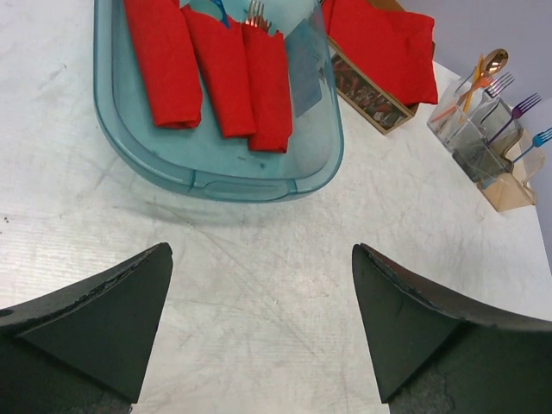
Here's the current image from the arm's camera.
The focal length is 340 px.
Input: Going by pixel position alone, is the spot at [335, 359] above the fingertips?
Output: no
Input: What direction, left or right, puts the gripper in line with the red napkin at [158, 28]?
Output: left
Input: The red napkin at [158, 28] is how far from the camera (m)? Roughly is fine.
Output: 0.36 metres
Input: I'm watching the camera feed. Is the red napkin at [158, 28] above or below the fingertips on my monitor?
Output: above
